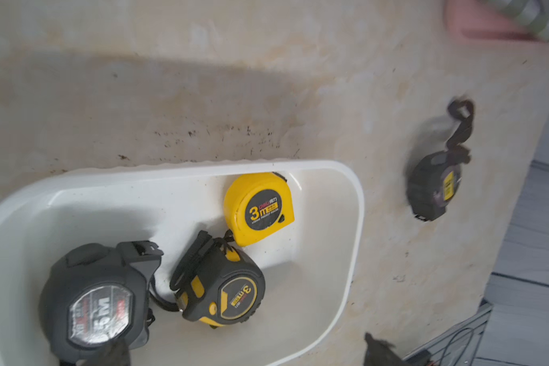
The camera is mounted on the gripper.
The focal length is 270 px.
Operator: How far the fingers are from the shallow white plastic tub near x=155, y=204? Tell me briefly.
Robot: 13.6 centimetres away.
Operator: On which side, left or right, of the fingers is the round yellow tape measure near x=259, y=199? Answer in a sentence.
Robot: It's right for the round yellow tape measure near x=259, y=199.
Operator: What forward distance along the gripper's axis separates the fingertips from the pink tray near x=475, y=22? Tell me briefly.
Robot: About 26.3 centimetres.
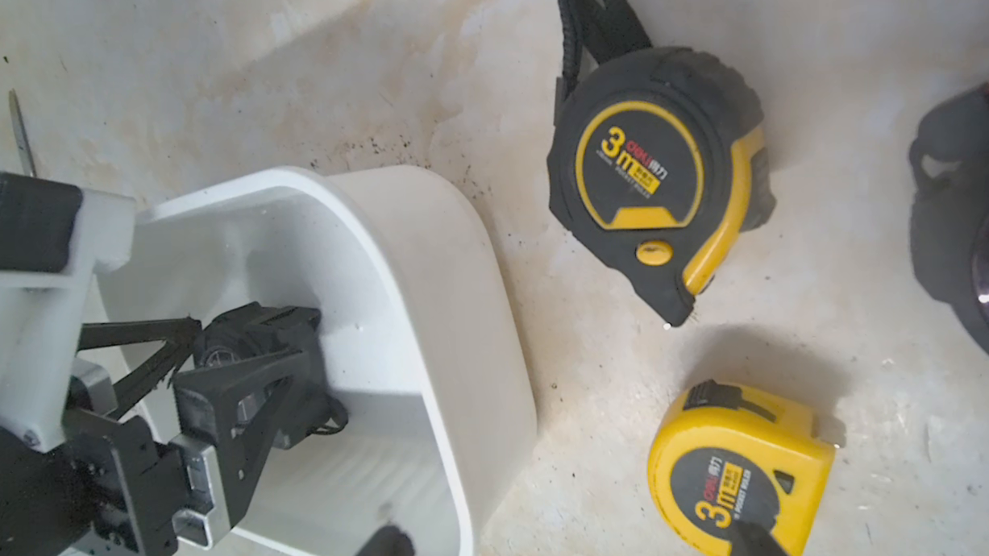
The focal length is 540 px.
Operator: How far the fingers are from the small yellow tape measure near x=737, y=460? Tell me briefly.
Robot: 9.6 centimetres away.
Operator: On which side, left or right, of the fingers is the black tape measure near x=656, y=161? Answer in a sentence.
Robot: It's right for the black tape measure near x=656, y=161.
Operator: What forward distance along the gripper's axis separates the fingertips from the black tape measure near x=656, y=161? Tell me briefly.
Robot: About 7.9 centimetres.
